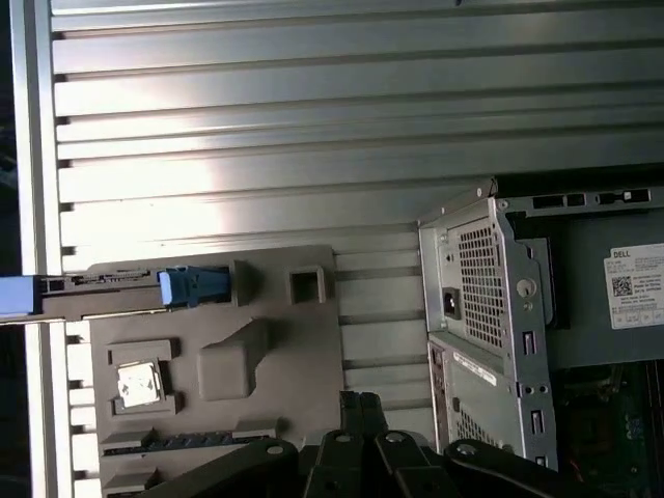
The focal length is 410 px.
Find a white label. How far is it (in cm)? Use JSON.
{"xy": [633, 269], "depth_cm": 21.5}
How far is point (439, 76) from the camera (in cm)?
37.9
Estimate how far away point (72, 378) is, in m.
0.363
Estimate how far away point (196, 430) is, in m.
0.356
